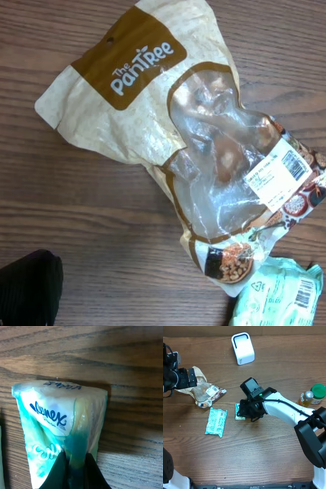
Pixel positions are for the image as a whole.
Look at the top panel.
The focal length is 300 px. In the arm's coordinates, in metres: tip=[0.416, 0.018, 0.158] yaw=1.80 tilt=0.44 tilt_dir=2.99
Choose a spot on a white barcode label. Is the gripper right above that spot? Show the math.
White barcode label: pixel (281, 172)
Where the gripper would land: (166, 197)
Error right in the picture ≈ 0.089 m
Error up in the picture ≈ 0.020 m
Picture right, in the arm's axes = (cos(yaw), sin(yaw)) = (cos(1.80), sin(1.80)) = (-0.227, 0.974)
Picture up, in the arm's axes = (-sin(yaw), cos(yaw)) = (-0.974, -0.227)
Move = error right × picture right + error up × picture up = 0.089 × (-0.227, 0.974) + 0.020 × (-0.974, -0.227) = (-0.040, 0.082) m
New position = tip + move = (0.416, 0.018) + (-0.040, 0.082) = (0.376, 0.100) m
Length of the move = √((-0.040)² + 0.082²) = 0.091 m
Lined up (within 0.02 m)? 0.091 ≥ 0.02, so no
